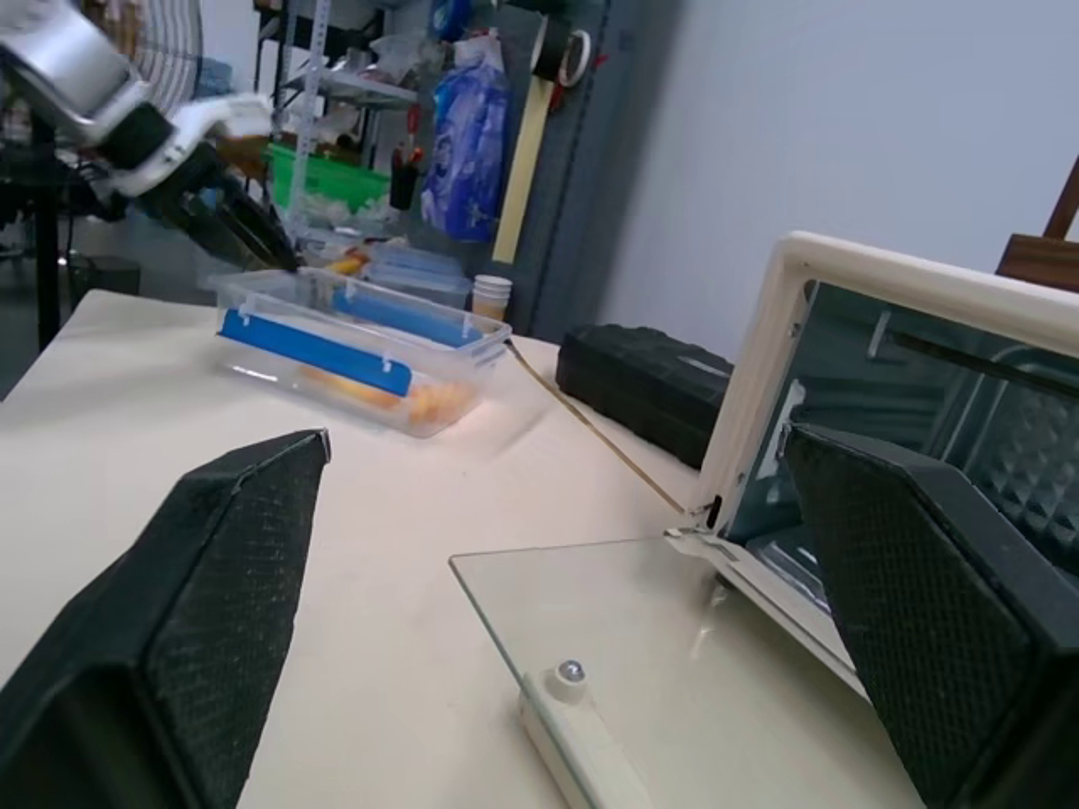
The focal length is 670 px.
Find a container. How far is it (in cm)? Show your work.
Pixel: (407, 361)
Opposite edges: (219, 305), (486, 388)
Size in the image = √((486 − 219)² + (388 − 305)²) = 280 px
Actual size ≈ 20.3 cm
Distance = focal length × actual size ÷ size in the image = 670 × 20.3 ÷ 280 = 48.6 cm
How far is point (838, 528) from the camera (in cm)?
8.8
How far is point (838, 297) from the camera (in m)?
0.32
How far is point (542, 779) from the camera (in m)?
0.23
